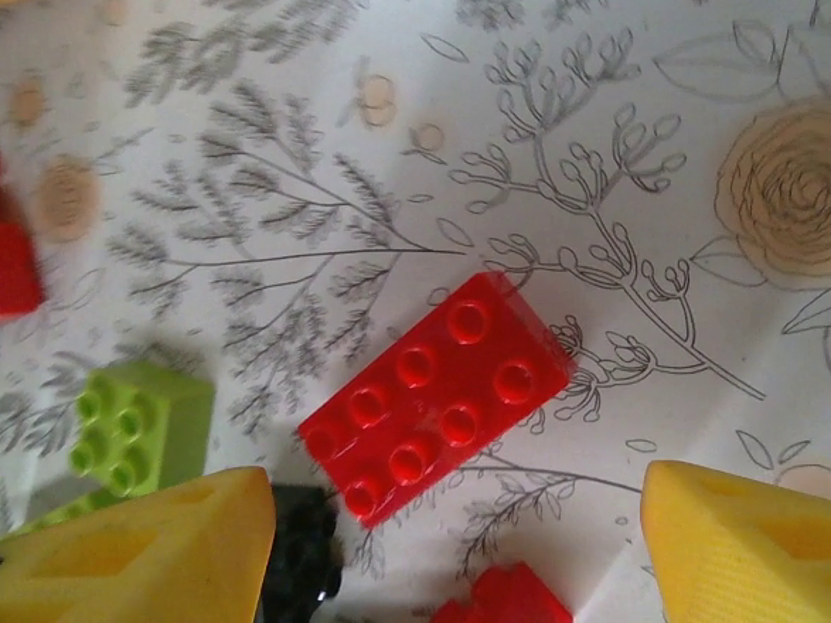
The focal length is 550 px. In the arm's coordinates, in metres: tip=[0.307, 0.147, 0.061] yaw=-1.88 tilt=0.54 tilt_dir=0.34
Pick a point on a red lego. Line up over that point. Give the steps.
Red lego: at (480, 361)
Where the gripper would land: (502, 443)
Error right in the picture ≈ -0.004 m
Error up in the picture ≈ 0.019 m
Picture right, in the arm's axes = (cos(yaw), sin(yaw)) = (cos(-1.88), sin(-1.88)) = (-0.304, -0.953)
Picture up, in the arm's axes = (-sin(yaw), cos(yaw)) = (0.953, -0.304)
Move = error right · picture right + error up · picture up = -0.004 · (-0.304, -0.953) + 0.019 · (0.953, -0.304) = (0.019, -0.002) m
Goal = tip + move = (0.307, 0.147) + (0.019, -0.002) = (0.326, 0.145) m
Distance to move = √(0.019² + (-0.002)²) = 0.019 m
Lined up to begin with (within 0.02 m)? 0.019 < 0.02, so yes
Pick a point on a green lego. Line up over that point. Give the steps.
Green lego: at (143, 414)
Where the gripper would land: (502, 443)
Error right in the picture ≈ -0.102 m
Error up in the picture ≈ 0.000 m
Picture right, in the arm's axes = (cos(yaw), sin(yaw)) = (cos(-1.88), sin(-1.88)) = (-0.304, -0.953)
Picture up, in the arm's axes = (-sin(yaw), cos(yaw)) = (0.953, -0.304)
Move = error right · picture right + error up · picture up = -0.102 · (-0.304, -0.953) + 0.000 · (0.953, -0.304) = (0.031, 0.097) m
Goal = tip + move = (0.307, 0.147) + (0.031, 0.097) = (0.338, 0.244) m
Distance to move = √(0.031² + 0.097²) = 0.102 m
Lined up to begin with (within 0.02 m)? 0.102 ≥ 0.02, so no
